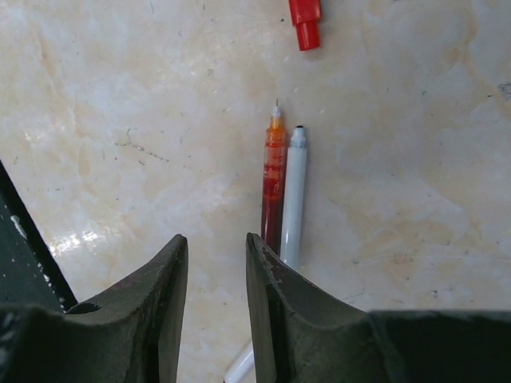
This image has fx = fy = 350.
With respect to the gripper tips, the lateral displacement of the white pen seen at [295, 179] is 38mm to the right.
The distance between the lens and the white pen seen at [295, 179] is 171mm.
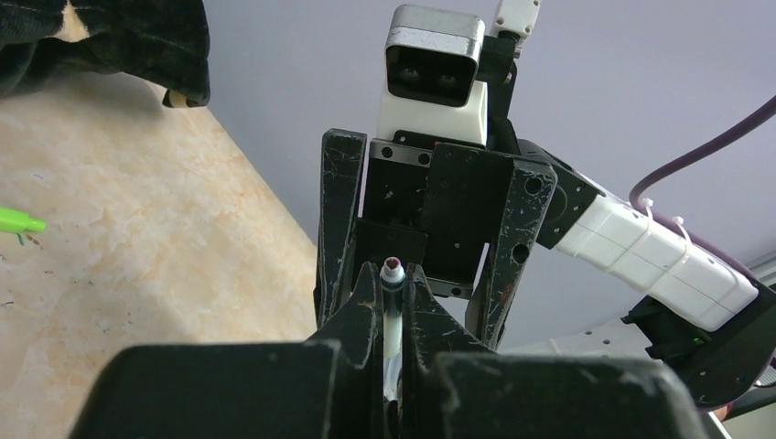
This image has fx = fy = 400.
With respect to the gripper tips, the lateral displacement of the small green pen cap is 270mm to the left.
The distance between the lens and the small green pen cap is 280mm.
